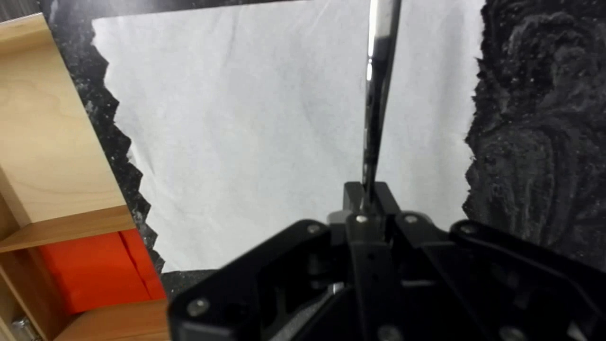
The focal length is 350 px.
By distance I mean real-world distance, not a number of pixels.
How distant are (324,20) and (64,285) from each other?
50.6 cm

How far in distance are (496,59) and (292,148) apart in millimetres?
145

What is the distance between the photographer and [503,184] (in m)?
0.256

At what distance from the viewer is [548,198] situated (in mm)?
259

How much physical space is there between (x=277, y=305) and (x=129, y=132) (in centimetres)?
19.8

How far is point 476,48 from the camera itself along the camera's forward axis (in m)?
0.220

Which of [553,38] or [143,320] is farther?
[143,320]

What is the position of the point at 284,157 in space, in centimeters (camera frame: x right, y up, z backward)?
(-1.5, 1.0, -25.0)

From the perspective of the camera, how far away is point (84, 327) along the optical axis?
1.550 feet

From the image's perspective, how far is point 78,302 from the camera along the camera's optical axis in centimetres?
49.2

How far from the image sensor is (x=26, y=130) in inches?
16.53

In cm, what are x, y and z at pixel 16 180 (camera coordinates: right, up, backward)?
(-36.9, -1.2, -44.5)

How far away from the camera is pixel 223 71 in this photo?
0.229m

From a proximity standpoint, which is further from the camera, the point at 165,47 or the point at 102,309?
the point at 102,309

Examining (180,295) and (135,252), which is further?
(135,252)

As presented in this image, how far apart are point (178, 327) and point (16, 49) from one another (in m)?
0.445

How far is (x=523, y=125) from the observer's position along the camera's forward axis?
239 mm

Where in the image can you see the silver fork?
(378,61)
